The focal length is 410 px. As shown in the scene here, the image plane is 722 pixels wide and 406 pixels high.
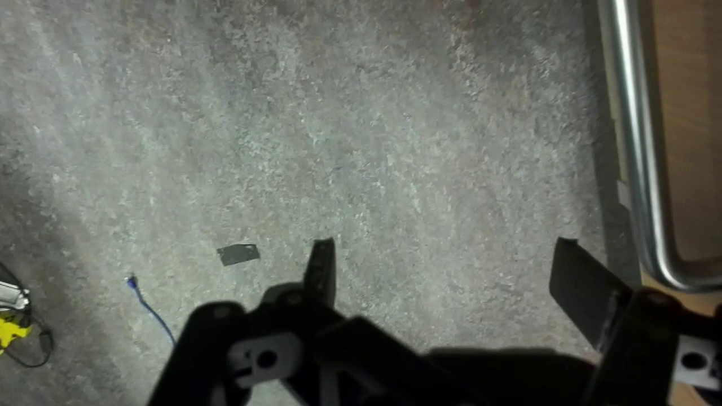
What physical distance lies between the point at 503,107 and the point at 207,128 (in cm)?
61.9

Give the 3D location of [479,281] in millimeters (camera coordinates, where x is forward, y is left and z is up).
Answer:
(992, -277, -183)

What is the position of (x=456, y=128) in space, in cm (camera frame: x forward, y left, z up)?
(85.5, -19.1, 15.7)

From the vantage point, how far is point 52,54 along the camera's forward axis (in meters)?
0.853

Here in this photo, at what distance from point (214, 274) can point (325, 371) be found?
3.356ft

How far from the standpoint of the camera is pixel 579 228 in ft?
3.034

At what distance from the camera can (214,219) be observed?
0.974 m

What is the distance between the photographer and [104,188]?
96.5 cm

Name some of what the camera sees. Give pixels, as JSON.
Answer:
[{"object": "blue cable", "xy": [152, 310]}, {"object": "silver handle", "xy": [643, 146]}]

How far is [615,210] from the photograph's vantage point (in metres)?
0.904

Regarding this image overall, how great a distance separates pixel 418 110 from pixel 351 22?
0.214 m

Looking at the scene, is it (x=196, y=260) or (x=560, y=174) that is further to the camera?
(x=196, y=260)

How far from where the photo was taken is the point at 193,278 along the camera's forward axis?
1044 mm

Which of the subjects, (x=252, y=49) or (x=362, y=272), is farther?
(x=362, y=272)

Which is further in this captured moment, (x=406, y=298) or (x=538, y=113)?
(x=406, y=298)

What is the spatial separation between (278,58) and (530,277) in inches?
29.45

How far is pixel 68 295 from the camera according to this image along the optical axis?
3.587 feet

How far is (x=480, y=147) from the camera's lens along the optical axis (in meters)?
0.867
